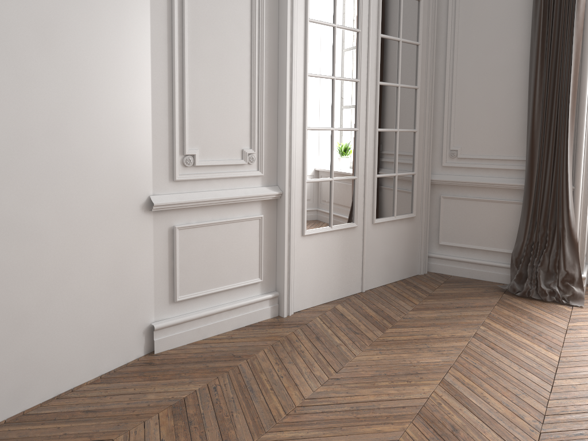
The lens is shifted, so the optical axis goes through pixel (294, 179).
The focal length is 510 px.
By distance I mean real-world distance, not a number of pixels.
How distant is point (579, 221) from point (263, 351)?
2466mm

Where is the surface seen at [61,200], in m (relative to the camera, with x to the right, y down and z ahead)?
(-0.99, 0.09, 2.15)

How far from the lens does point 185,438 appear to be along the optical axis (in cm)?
190

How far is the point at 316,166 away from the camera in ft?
10.8

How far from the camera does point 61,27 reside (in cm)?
211

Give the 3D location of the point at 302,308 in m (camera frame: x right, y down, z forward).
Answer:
(0.05, 0.84, 3.28)

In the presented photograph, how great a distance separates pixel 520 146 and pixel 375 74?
126 cm

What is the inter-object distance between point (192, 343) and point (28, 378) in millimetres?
863

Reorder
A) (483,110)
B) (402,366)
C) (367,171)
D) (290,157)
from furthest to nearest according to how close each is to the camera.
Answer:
(483,110) > (367,171) > (290,157) > (402,366)

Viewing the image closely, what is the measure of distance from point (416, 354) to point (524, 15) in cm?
262

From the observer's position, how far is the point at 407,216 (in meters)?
3.96

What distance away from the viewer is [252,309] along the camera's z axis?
3035mm

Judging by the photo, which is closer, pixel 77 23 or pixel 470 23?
pixel 77 23

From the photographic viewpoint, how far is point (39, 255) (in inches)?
82.2

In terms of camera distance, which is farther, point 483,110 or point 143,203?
point 483,110

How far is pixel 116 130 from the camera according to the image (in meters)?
2.37

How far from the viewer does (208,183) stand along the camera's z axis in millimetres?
2796

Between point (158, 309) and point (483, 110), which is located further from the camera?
point (483, 110)

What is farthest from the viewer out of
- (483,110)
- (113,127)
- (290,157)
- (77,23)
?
(483,110)

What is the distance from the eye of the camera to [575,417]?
81.5 inches

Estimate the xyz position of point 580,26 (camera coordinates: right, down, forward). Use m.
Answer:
(1.95, -1.04, 3.46)

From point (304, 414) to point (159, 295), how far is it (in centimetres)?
101

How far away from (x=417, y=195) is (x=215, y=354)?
84.5 inches
